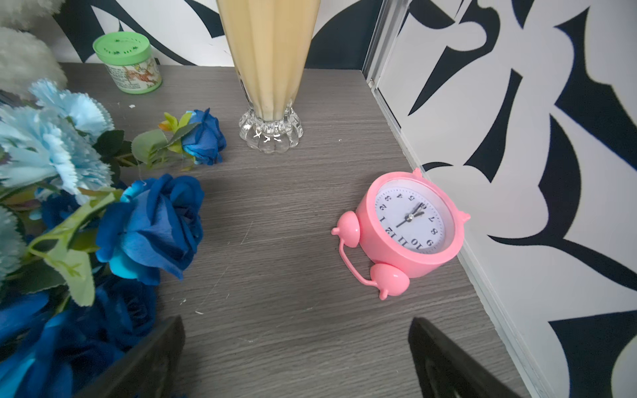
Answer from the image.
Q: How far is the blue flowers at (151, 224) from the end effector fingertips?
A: Something like 12.0 cm.
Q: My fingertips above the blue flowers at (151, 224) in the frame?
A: No.
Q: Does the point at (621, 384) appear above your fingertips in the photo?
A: No.
